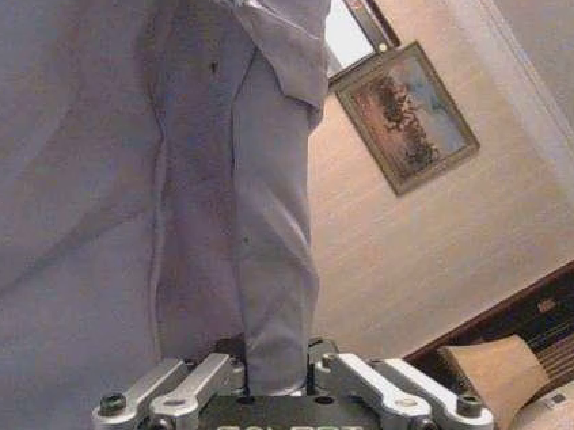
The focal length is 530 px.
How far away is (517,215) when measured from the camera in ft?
11.96

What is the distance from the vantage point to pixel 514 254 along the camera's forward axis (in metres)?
3.66

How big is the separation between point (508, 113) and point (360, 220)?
1.18 meters

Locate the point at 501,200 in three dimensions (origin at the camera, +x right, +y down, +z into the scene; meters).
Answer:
(1.416, -0.097, 3.639)

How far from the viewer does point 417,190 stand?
11.964 ft

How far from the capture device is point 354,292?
12.145 ft

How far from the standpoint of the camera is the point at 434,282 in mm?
3688

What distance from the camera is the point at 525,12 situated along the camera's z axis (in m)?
3.26

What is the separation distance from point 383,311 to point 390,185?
2.847ft

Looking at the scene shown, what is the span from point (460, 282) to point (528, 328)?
0.50 meters

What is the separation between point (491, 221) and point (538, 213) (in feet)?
0.99

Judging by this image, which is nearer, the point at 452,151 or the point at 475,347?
the point at 475,347

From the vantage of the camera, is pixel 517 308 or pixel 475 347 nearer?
pixel 475 347

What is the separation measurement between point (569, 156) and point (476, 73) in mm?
810

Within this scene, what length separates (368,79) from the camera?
11.760ft

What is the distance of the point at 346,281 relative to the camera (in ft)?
12.13

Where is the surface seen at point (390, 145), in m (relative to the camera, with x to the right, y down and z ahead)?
(0.681, -0.460, 3.619)

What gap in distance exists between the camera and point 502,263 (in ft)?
12.04

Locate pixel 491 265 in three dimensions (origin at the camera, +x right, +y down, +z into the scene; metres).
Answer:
(1.371, 0.341, 3.672)

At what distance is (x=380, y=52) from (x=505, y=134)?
0.98m
